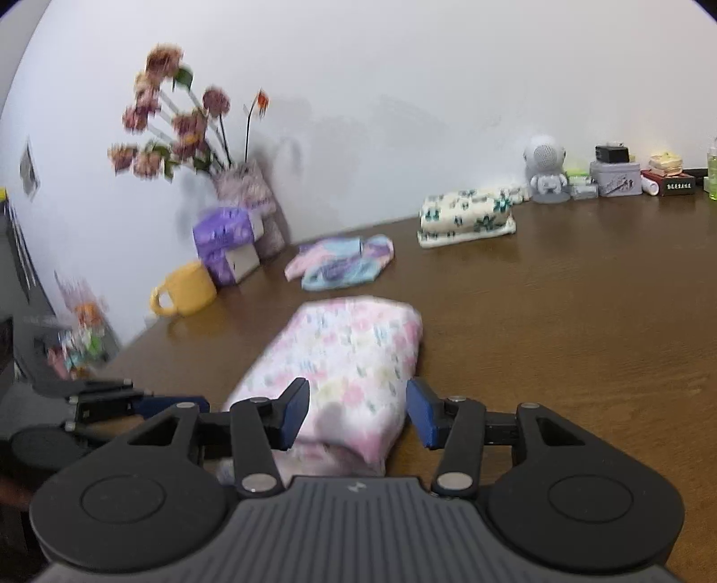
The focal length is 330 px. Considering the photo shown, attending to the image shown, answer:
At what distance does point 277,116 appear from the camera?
71.5 cm

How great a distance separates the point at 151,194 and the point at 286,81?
2.109ft

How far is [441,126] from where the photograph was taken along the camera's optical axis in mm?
624

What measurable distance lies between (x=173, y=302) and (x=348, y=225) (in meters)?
0.45

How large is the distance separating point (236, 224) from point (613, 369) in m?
0.67

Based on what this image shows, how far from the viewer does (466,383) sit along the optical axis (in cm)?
23.9

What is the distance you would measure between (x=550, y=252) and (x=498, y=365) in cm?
22.5

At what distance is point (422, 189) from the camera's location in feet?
2.32

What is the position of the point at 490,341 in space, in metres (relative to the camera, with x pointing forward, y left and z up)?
(0.272, -0.113, -0.032)

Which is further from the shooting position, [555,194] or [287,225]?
[287,225]

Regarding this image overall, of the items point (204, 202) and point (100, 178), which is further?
point (100, 178)

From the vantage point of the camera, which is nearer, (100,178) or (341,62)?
(341,62)

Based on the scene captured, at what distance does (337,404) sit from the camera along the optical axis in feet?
0.65

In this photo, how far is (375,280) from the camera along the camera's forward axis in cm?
46.6

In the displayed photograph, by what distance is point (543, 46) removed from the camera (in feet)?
1.48

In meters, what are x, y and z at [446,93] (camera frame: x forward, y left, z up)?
(0.582, -0.183, 0.440)

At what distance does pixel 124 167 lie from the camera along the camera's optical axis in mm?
653
